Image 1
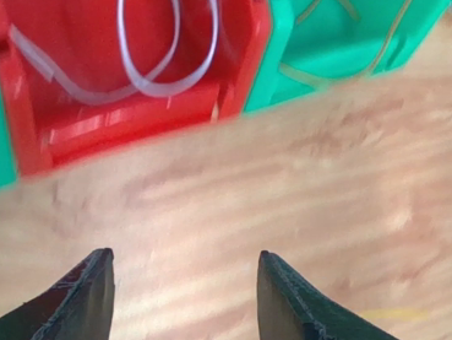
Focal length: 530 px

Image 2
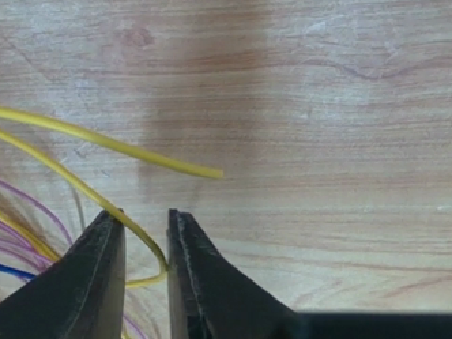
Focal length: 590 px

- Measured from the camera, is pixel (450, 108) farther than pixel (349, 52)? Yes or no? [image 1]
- yes
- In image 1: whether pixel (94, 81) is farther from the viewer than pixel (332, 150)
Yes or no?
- no
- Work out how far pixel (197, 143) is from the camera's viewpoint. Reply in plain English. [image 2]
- Pixel (197, 143) sits 15.9 cm from the camera.
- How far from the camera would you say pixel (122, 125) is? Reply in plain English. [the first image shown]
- Pixel (122, 125) is at a depth of 25.0 cm.
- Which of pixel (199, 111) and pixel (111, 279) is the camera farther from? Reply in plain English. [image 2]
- For pixel (199, 111) versus pixel (111, 279), the deeper object is pixel (199, 111).
